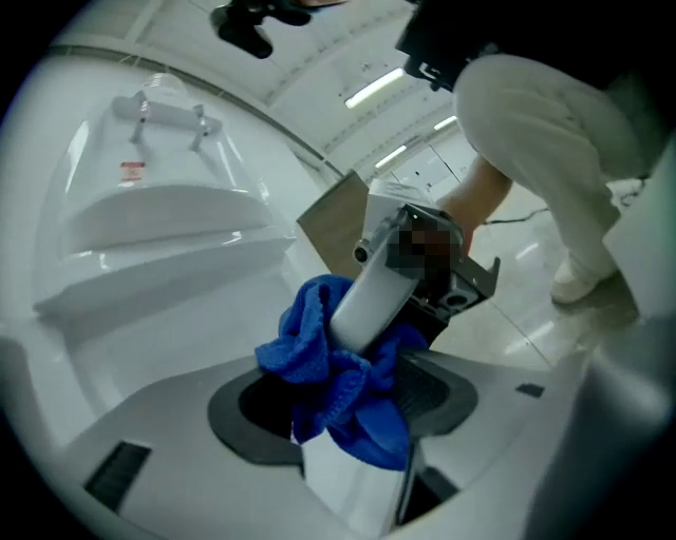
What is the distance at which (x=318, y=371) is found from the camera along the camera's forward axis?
7.3 cm

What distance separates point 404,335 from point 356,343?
41mm

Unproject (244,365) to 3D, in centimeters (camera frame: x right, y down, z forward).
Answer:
(-5.0, 5.1, 6.8)

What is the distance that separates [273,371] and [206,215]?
0.501 feet

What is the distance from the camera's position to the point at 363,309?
2.98 inches

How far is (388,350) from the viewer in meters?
0.090

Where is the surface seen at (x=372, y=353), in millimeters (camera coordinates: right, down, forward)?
(20, 55, 94)

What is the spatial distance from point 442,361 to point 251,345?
18.9cm

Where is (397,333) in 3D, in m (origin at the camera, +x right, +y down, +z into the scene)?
(0.038, 0.044, 0.098)

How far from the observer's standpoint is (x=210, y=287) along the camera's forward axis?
14.9 cm

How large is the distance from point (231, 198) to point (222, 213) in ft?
0.064

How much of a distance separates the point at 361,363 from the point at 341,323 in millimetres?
28

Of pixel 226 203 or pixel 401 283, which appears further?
pixel 226 203

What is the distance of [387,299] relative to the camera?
2.98 inches

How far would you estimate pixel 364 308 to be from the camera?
0.076 m

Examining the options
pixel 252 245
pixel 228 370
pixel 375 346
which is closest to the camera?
pixel 228 370

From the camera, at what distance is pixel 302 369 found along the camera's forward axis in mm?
71

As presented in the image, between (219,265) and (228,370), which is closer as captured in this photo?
(228,370)

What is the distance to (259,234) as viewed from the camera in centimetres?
18.7

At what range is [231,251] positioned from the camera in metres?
0.157

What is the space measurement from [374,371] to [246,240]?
7.07 inches

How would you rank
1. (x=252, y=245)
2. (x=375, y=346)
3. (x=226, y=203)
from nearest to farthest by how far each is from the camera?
(x=375, y=346) → (x=226, y=203) → (x=252, y=245)
